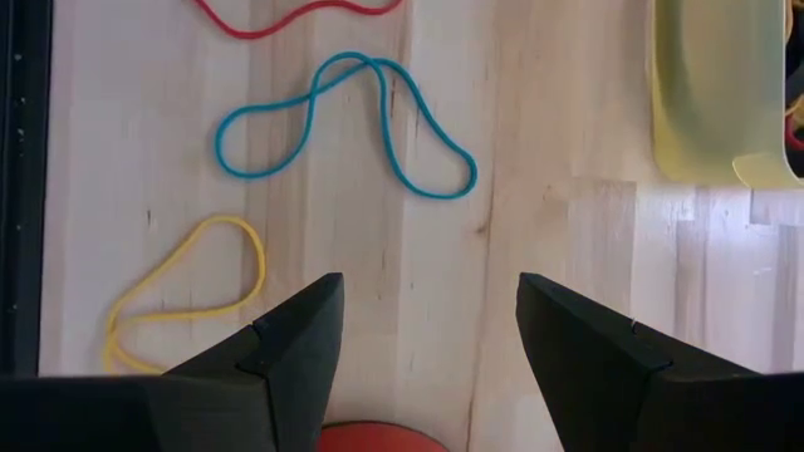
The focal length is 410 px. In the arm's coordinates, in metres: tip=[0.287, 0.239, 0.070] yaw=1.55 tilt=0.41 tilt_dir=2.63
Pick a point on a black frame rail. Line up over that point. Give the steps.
Black frame rail: at (27, 212)
Where the gripper would land: (388, 265)
Offset right in the image ≈ -0.135 m
Offset up in the image ≈ 0.022 m
Image right, in the arm's axes = (cos(yaw), sin(yaw)) = (cos(1.55), sin(1.55)) = (0.021, 1.000)
Image up, in the arm's axes = (-sin(yaw), cos(yaw)) = (-1.000, 0.021)
Move = offset right × image right + offset up × image up = -0.135 × (0.021, 1.000) + 0.022 × (-1.000, 0.021) = (-0.025, -0.135) m
Target = tip + move = (0.287, 0.239) + (-0.025, -0.135) = (0.262, 0.104) m
Length of the move = √((-0.025)² + (-0.135)²) = 0.137 m
Lined up before the move (within 0.02 m)? 0.137 ≥ 0.02, so no
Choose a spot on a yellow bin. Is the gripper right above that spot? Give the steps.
Yellow bin: at (719, 37)
Where the gripper would land: (388, 265)
Offset right in the image ≈ 0.154 m
Offset up in the image ≈ 0.108 m
Image right, in the arm's axes = (cos(yaw), sin(yaw)) = (cos(1.55), sin(1.55)) = (0.021, 1.000)
Image up, in the arm's axes = (-sin(yaw), cos(yaw)) = (-1.000, 0.021)
Move = offset right × image right + offset up × image up = 0.154 × (0.021, 1.000) + 0.108 × (-1.000, 0.021) = (-0.105, 0.156) m
Target = tip + move = (0.287, 0.239) + (-0.105, 0.156) = (0.182, 0.395) m
Length of the move = √((-0.105)² + 0.156²) = 0.188 m
Lined up (within 0.02 m)? 0.188 ≥ 0.02, so no
